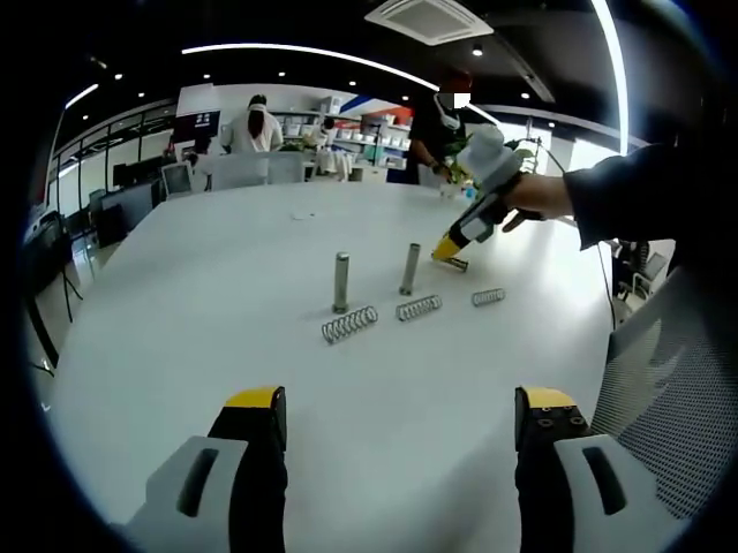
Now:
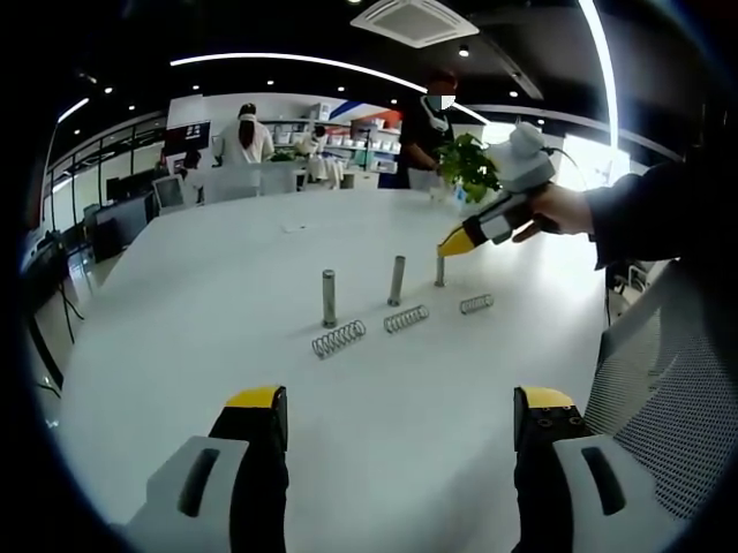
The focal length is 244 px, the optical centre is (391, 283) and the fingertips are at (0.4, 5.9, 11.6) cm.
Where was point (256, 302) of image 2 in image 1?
[264, 286]
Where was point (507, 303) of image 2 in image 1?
[518, 299]
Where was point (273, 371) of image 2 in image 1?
[280, 358]
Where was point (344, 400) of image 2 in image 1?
[353, 388]
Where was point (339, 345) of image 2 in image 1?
[349, 331]
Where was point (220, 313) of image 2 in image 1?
[226, 296]
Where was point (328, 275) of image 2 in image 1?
[342, 258]
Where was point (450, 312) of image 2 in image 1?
[462, 304]
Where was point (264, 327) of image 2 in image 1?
[271, 311]
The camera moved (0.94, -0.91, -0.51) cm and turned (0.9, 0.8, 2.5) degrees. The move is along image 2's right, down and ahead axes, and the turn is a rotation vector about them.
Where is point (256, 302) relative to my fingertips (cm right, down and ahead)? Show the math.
In image 1: (264, 286)
Lens distortion: too large to triangulate
Depth by eye: about 25.0 cm
Right of the camera: about -15.6 cm
Down from the camera: about 2.2 cm
Offset = (right, down, depth) - fingertips = (-15.6, 2.2, 25.0) - (0.4, 5.9, 11.6) = (-16.0, -3.7, 13.4) cm
Between the fingers? no
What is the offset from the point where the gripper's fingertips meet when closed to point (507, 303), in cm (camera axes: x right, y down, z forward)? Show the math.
In image 1: (518, 299)
Lens distortion: small
Without the rotation = (518, 299) rotated by (-0.9, -0.8, -2.5) degrees = (514, 297)
Shift in x = 514 - 507 = 7 px, too small to triangulate
Depth by eye: about 31.6 cm
Right of the camera: about 16.4 cm
Down from the camera: about 2.9 cm
Offset = (right, down, depth) - fingertips = (16.4, 2.9, 31.6) - (0.4, 5.9, 11.6) = (16.0, -3.0, 20.0) cm
Between the fingers? no
